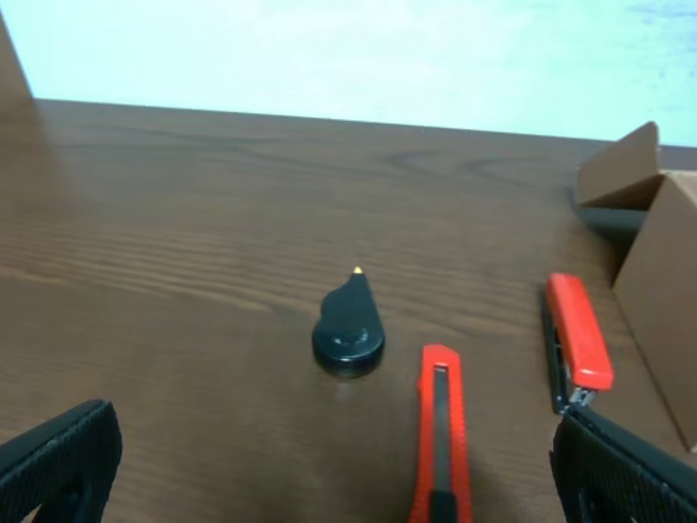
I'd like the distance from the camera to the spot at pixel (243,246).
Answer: Approximately 39.7 cm
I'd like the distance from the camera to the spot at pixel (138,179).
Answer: Approximately 48.3 cm
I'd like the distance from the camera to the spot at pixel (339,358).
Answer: Approximately 28.7 cm
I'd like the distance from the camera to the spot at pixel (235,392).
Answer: Approximately 28.3 cm
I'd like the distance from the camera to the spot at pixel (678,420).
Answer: Approximately 27.1 cm
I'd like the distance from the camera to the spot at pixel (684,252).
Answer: Approximately 27.8 cm
